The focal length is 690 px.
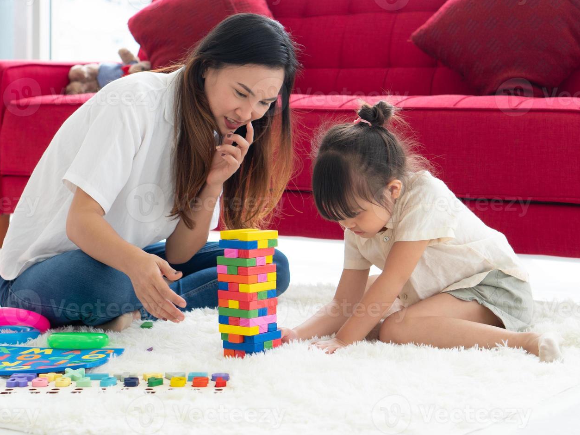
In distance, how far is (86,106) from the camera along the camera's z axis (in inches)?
52.8

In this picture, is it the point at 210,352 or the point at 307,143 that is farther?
the point at 307,143

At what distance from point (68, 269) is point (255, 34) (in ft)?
1.76

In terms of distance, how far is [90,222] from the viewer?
3.73 feet

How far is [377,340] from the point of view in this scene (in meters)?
1.25

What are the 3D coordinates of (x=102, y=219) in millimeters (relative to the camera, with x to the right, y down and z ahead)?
(-316, 3, 1152)

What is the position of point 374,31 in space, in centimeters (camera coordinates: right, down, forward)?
(31, -68, 250)

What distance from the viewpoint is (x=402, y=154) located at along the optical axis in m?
1.21

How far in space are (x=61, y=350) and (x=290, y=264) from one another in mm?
1385

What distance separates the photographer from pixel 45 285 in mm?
1261

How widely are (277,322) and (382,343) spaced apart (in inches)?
10.7

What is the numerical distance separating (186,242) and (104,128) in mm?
331

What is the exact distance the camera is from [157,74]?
4.35 ft

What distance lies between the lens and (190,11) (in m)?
2.44

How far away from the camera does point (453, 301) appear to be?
123cm

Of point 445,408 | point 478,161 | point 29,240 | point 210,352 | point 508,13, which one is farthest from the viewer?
point 508,13

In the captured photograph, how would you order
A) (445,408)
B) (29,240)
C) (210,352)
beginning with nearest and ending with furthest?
(445,408) < (210,352) < (29,240)

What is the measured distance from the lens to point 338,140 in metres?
1.17

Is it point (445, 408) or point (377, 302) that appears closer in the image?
point (445, 408)

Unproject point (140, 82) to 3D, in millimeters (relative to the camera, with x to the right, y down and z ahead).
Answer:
(-276, -250, 1270)

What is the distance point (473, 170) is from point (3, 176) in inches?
59.7

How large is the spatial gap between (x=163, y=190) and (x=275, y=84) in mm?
301

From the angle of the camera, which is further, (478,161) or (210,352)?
(478,161)
